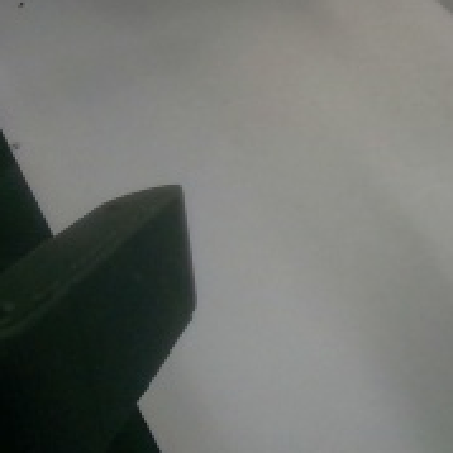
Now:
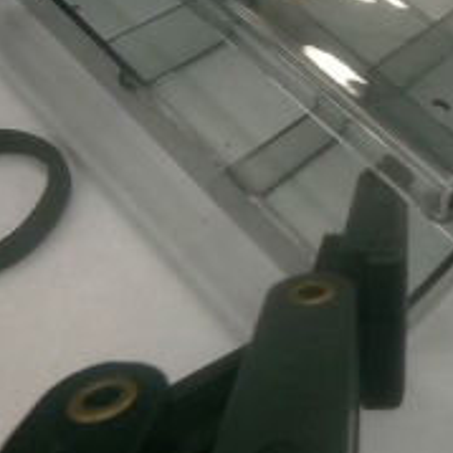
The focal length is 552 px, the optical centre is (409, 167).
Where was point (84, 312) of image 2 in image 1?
[360, 4]
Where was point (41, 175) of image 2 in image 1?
out of view
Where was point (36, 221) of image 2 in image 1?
out of view
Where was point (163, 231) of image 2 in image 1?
out of view
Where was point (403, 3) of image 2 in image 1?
out of view
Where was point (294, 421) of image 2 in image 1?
on the gripper
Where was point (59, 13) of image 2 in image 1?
out of view
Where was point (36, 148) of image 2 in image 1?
out of view
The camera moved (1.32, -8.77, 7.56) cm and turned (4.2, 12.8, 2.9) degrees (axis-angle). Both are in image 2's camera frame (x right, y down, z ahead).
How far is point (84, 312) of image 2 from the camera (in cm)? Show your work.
In image 1: (360, 4)
Lens distortion: small
Corrected for the turn = (360, 4) rotated by (-4.2, -12.8, -2.9) degrees = (226, 47)
Parallax in y = 47 - 312 = -265 px
Pixels from centre = 47 - 167 = -120 px
Depth = (focal length × move down - pixels from centre × move ahead) / parallax = (552 × (-8.77) - (-120) × 7.56) / (-265) = (-4841.04 - (-907.2)) / (-265) = -3933.84 / (-265) = 14.8 cm
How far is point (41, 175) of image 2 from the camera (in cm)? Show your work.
In image 1: out of view, so can't triangulate
Depth by eye ≈ 16.5 cm
